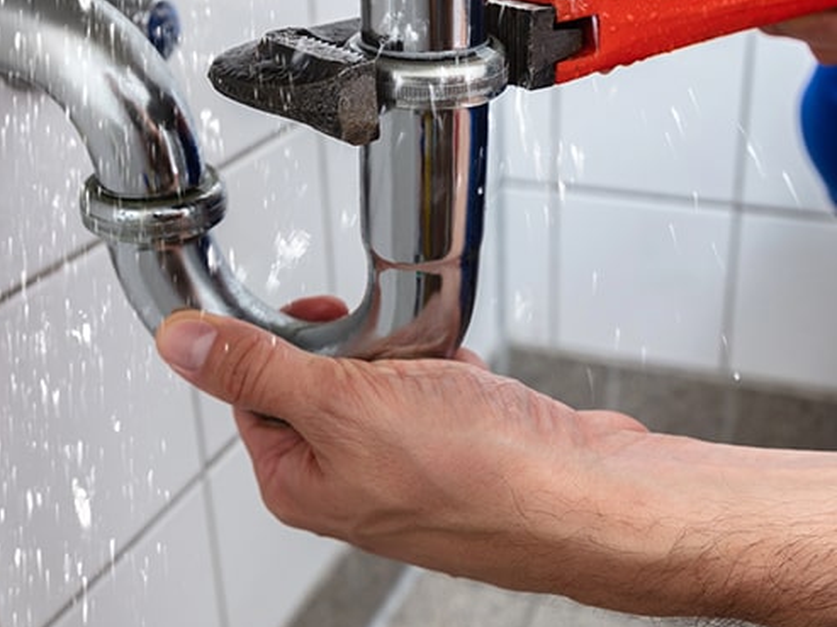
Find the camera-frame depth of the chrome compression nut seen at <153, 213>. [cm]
Maybe 49.8 centimetres.
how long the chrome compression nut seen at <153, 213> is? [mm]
41 millimetres, roughly.
